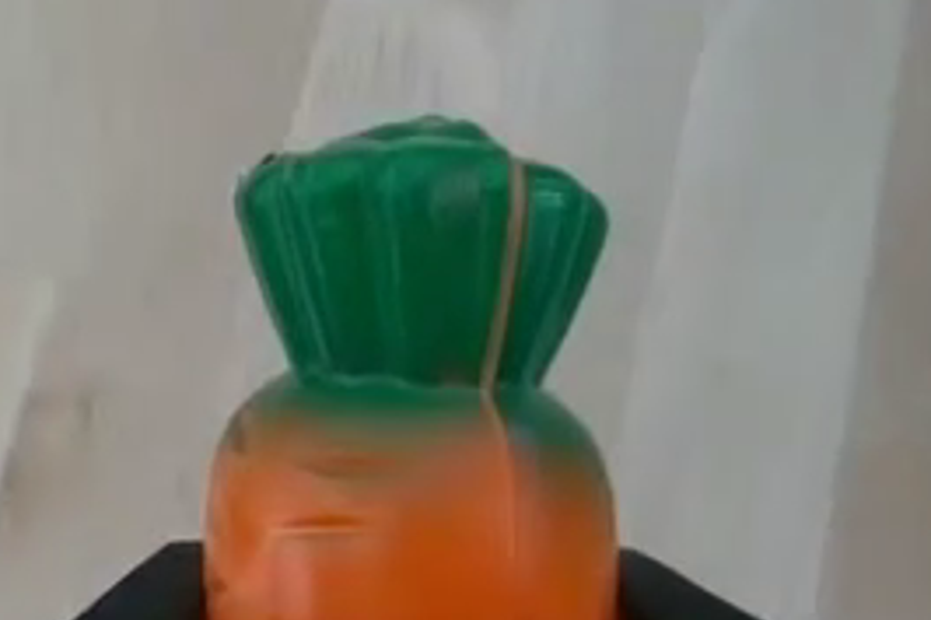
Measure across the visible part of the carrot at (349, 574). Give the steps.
Actual size ≈ 3.3 cm
Edges: (204, 574), (614, 574)
Apparent size = 614 − 204 = 410 px
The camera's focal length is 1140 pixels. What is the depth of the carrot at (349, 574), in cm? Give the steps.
Distance = focal length × actual size / apparent size = 1140 × 3.3 / 410 = 9.2 cm
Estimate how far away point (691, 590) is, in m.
0.096
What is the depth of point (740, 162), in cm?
26.5
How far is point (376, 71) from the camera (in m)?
0.285
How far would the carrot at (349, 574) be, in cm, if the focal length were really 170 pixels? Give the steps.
Distance = focal length × actual size / apparent size = 170 × 3.3 / 410 = 1.4 cm
